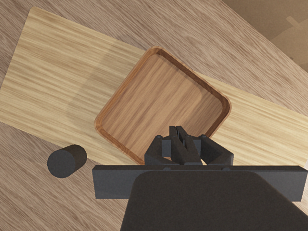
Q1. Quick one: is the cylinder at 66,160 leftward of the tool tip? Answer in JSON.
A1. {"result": true}

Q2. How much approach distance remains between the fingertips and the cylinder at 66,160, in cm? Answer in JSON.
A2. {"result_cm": 5.2}

